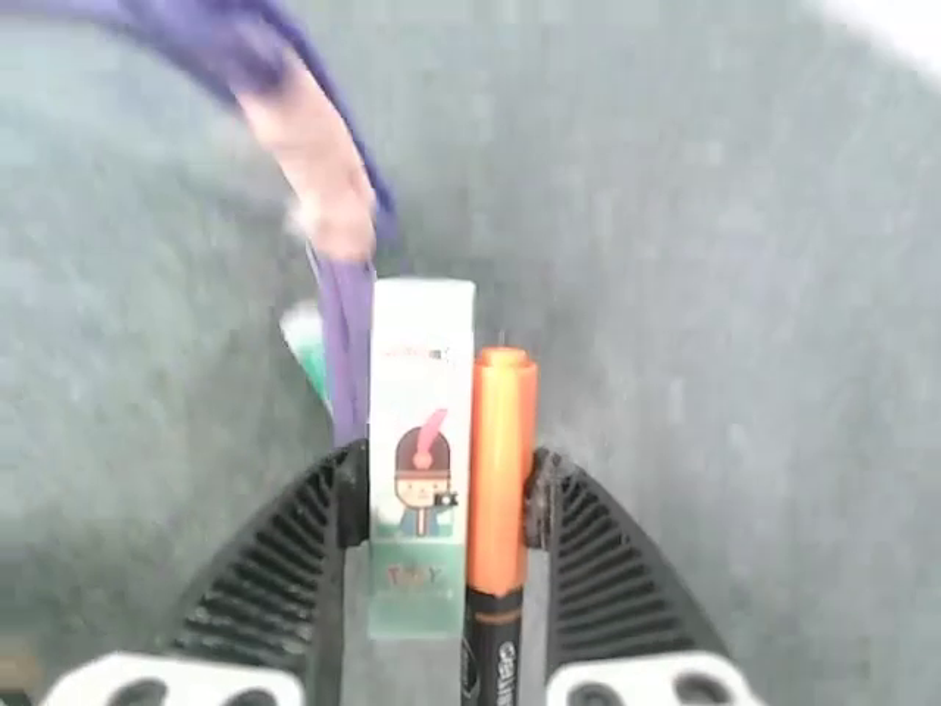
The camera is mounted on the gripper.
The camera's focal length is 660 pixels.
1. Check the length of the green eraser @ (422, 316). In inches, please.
2.6 in
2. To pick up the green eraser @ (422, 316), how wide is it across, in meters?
0.018 m
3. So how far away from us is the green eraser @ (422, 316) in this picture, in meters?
0.119 m
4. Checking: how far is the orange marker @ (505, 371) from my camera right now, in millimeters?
123 mm
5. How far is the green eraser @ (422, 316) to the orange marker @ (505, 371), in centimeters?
1.8 cm
